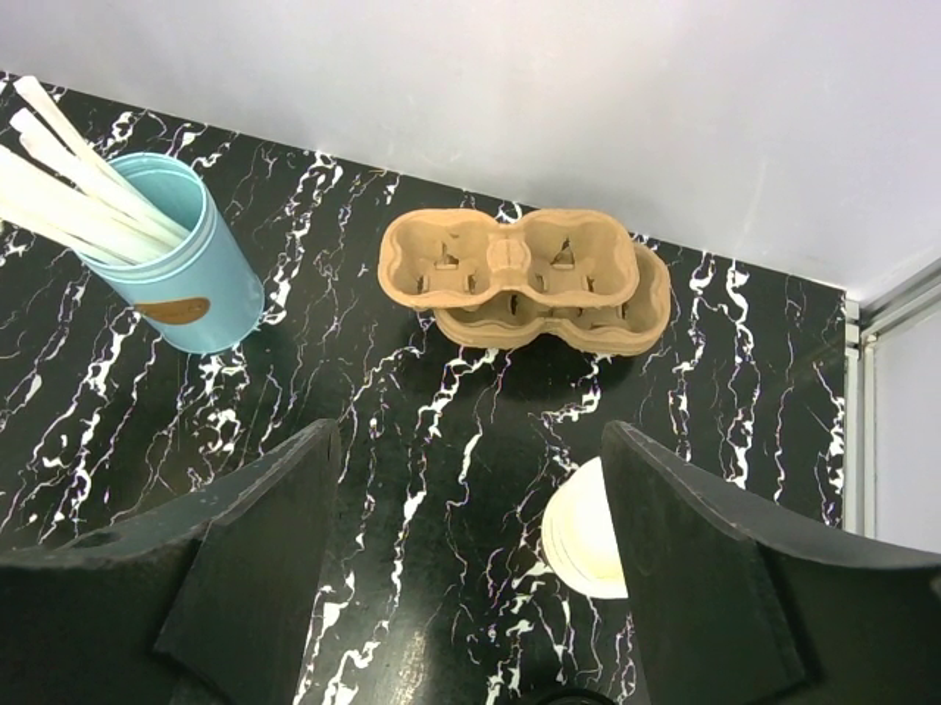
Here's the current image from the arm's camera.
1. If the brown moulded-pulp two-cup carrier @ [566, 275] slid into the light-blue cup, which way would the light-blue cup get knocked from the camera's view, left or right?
left
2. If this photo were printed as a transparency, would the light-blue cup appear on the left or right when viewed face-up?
left
